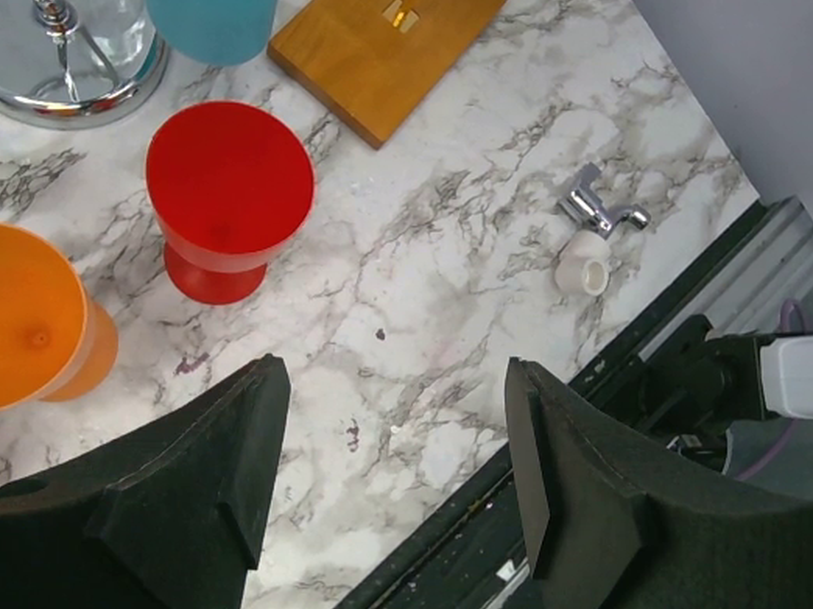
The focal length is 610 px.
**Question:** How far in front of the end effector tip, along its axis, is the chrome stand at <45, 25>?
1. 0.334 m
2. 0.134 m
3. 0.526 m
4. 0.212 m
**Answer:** 1.

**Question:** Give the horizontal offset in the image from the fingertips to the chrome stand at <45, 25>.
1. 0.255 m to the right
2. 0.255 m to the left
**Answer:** 2.

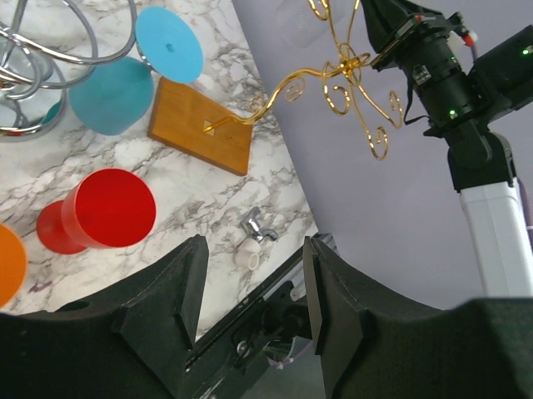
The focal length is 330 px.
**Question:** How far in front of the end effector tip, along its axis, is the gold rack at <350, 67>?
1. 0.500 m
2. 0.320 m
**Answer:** 2.

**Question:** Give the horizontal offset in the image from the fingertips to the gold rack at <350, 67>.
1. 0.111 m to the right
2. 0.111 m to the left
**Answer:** 1.

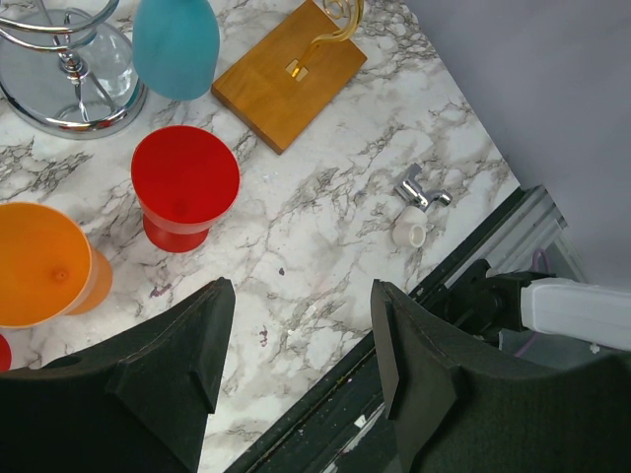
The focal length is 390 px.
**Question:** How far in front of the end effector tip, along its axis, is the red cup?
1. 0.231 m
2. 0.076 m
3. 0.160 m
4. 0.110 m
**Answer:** 3.

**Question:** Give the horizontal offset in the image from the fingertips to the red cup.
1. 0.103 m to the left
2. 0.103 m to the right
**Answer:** 1.

